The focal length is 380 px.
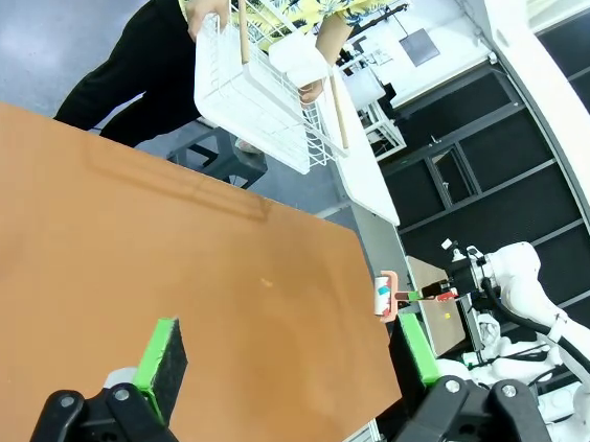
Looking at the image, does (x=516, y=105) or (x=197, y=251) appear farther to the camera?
(x=516, y=105)

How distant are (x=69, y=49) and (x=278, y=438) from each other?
200.3 cm

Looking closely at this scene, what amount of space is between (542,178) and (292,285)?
355.7 cm

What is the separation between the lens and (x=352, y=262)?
1216 mm

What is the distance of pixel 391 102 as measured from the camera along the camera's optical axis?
4.175 metres

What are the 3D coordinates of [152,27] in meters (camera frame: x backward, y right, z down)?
(-0.806, -0.349, -0.478)

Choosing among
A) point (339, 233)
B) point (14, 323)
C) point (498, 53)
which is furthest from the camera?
point (498, 53)

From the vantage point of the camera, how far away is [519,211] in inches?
132.70

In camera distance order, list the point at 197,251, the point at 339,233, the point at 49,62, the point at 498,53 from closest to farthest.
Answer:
the point at 197,251 < the point at 339,233 < the point at 49,62 < the point at 498,53

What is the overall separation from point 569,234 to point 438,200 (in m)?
1.459

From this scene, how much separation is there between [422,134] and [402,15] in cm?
141.4

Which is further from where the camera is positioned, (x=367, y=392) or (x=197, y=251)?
(x=367, y=392)

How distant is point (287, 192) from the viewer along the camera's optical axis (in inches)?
100.64

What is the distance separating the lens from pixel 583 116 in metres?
2.974

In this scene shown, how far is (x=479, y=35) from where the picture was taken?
3598 mm

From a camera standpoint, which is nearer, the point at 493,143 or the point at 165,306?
the point at 165,306

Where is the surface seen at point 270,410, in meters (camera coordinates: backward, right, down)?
(-0.608, -0.041, 0.332)

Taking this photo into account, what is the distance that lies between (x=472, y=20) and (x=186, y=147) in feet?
12.071

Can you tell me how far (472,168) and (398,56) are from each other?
1.447 metres

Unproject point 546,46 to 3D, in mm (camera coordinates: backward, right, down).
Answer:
(-3238, 2811, -1929)

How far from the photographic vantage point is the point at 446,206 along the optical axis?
3.773m

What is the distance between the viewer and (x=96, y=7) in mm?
1904

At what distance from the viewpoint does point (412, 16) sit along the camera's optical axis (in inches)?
147.82
